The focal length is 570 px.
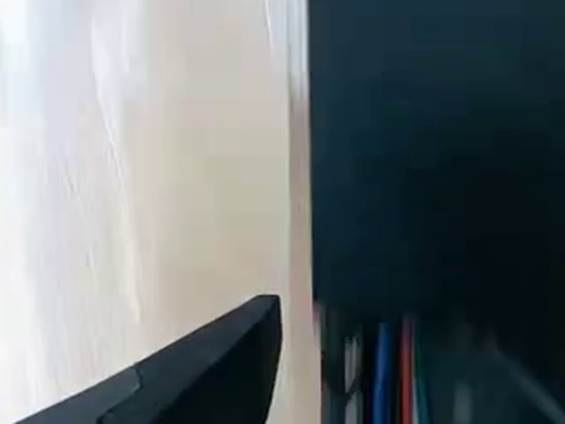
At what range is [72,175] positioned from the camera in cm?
17.9

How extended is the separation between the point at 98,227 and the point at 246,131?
54 mm

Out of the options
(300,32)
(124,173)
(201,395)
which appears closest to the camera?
(201,395)

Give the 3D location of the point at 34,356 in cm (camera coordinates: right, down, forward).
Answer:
(-7.5, 4.5, 19.0)

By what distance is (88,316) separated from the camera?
182 millimetres

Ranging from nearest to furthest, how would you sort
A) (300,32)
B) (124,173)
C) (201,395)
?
(201,395) < (300,32) < (124,173)

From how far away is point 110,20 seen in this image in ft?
0.561

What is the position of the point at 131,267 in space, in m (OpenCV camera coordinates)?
(-0.043, 0.016, 0.175)

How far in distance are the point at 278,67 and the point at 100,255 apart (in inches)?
3.03

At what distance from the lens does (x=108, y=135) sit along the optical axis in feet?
0.571

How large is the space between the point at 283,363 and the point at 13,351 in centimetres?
8.9

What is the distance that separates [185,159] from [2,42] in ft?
0.220

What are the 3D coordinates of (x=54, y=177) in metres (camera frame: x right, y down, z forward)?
(-0.066, -0.010, 0.182)

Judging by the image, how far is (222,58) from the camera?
160 millimetres

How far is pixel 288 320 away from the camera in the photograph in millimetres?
159

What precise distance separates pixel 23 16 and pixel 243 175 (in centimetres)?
8.1

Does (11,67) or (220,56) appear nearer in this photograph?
(220,56)

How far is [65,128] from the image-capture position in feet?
0.587

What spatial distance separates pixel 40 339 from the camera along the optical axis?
0.188m

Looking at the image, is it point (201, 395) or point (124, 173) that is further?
point (124, 173)

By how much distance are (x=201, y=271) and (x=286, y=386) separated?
0.041m

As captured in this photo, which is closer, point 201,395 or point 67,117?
point 201,395

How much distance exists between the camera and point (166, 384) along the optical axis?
2.84 inches
